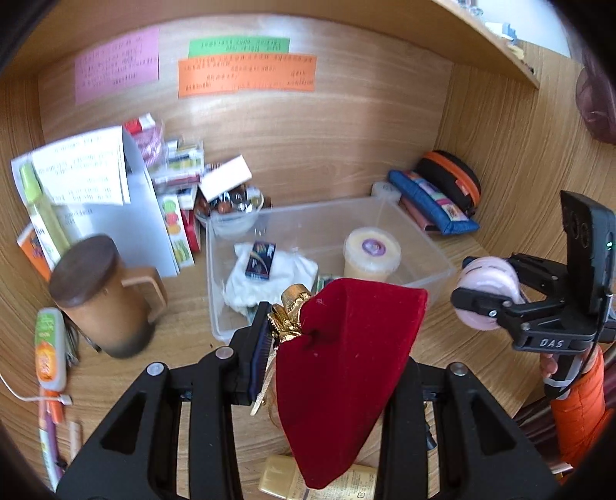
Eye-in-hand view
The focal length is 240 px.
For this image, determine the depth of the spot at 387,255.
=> about 259 millimeters
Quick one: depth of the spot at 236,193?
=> about 328 millimeters
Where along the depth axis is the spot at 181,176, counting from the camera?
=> about 234 millimeters
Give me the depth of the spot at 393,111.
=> about 386 millimeters
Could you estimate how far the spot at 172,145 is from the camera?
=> about 254 millimeters
